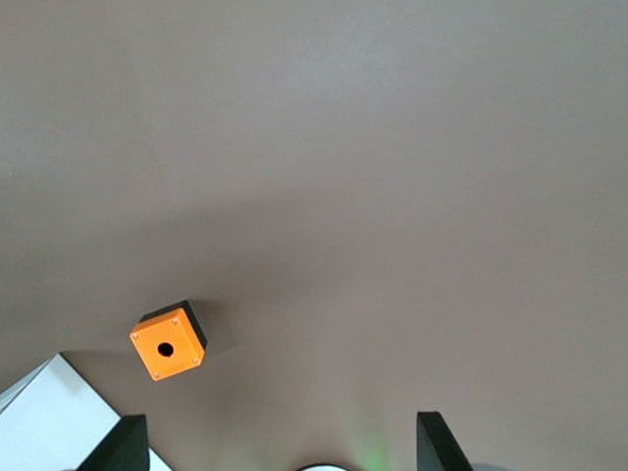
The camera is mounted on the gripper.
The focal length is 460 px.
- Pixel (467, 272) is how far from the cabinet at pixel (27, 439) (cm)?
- Approximately 61.5 cm.
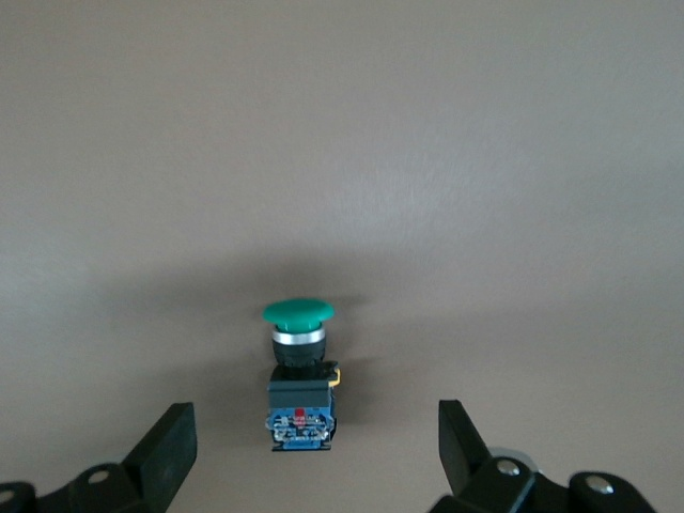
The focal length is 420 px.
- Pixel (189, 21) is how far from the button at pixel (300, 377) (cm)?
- Approximately 21.1 cm.
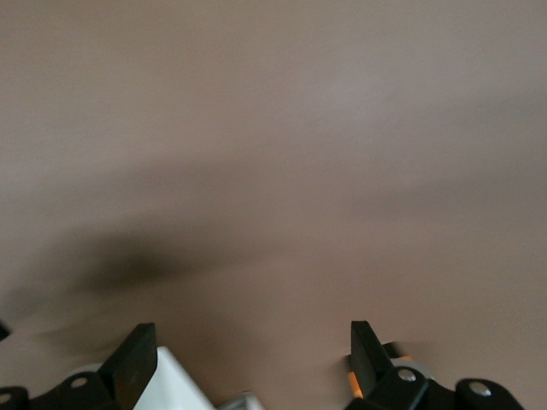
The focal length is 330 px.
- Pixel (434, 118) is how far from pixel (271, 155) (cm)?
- Approximately 19.6 cm.
